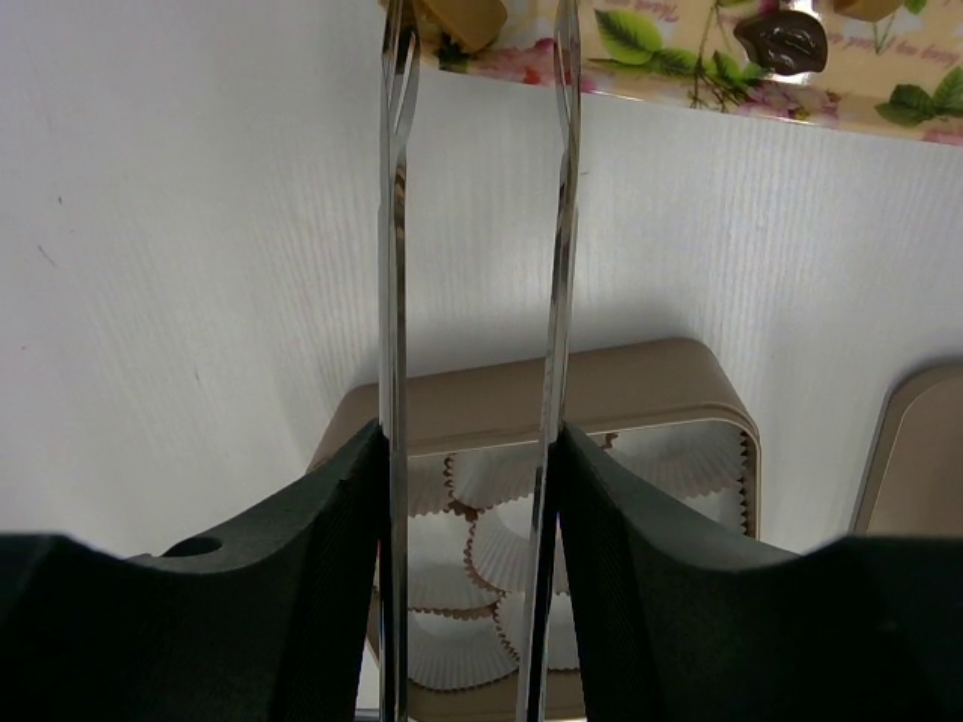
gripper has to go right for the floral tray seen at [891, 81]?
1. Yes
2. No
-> 1
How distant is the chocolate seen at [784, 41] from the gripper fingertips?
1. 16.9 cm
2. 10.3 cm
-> 1
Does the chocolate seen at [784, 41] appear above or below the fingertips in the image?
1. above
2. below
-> 1
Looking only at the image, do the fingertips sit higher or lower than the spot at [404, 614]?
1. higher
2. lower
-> 1
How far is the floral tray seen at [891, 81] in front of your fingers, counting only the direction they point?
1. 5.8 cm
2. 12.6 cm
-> 2
